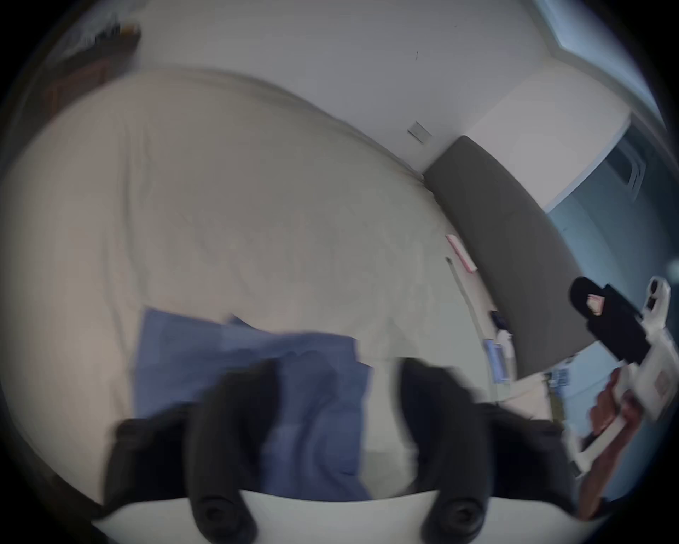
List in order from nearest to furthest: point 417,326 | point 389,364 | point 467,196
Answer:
point 389,364, point 417,326, point 467,196

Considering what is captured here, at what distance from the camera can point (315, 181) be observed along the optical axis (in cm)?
44.8

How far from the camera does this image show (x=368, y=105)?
3.082 feet

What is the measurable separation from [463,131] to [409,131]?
18.13 inches

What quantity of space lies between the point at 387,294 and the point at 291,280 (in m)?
0.193

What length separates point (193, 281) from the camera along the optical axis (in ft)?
0.643

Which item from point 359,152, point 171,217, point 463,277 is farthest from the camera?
point 359,152

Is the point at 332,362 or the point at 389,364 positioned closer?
the point at 332,362

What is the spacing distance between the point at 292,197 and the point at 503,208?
1.094m

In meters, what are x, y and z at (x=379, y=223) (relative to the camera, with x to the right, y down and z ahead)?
(0.106, -0.132, 0.518)

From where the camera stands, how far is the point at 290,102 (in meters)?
0.725

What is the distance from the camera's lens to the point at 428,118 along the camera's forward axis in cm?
100.8

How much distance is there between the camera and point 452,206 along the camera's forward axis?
1115mm

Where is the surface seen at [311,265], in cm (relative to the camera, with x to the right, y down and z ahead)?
(-4.5, -1.2, 31.3)

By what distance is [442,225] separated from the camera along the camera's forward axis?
3.102ft

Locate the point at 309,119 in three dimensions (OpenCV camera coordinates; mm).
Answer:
(-129, -661, 700)

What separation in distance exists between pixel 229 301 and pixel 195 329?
54 millimetres

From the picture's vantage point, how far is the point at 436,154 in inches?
49.18

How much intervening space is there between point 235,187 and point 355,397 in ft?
1.236

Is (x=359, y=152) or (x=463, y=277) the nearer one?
(x=463, y=277)

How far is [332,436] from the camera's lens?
0.607 feet

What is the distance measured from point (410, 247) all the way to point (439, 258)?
179 mm

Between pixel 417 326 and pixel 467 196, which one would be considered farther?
pixel 467 196
